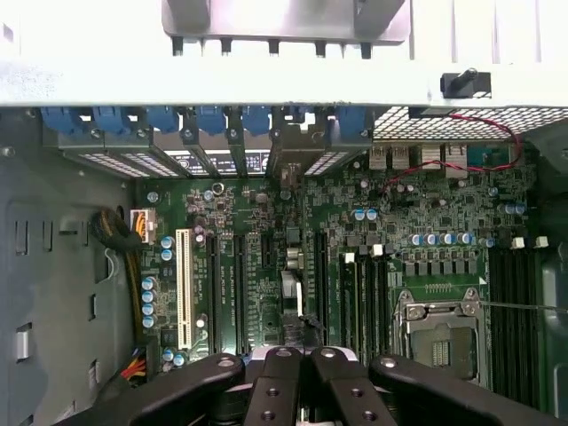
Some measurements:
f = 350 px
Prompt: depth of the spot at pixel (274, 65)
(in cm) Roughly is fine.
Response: 12 cm

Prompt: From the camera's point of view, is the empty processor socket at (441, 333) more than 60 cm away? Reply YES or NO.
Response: NO

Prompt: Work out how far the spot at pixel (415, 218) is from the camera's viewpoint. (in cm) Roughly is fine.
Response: 28 cm

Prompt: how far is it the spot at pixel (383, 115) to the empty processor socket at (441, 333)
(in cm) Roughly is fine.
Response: 19 cm

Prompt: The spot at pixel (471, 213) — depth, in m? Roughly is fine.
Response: 0.29 m

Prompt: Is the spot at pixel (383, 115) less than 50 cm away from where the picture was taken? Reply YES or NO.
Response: YES

